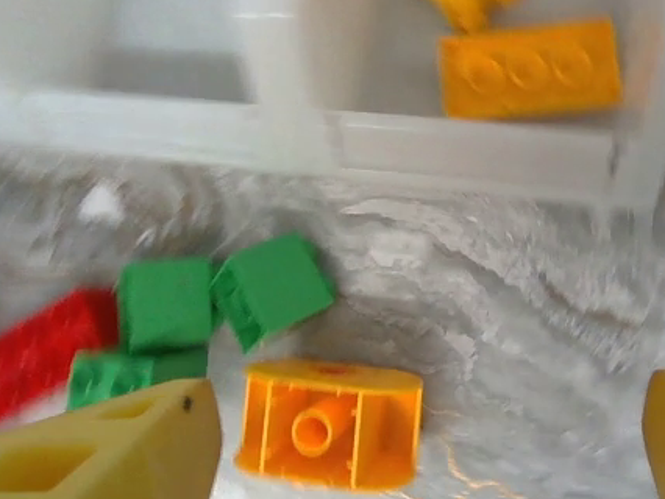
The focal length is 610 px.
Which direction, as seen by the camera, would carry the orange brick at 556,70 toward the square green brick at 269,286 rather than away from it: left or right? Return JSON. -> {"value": "left"}
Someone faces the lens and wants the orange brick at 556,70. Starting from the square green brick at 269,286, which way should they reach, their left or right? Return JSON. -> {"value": "left"}
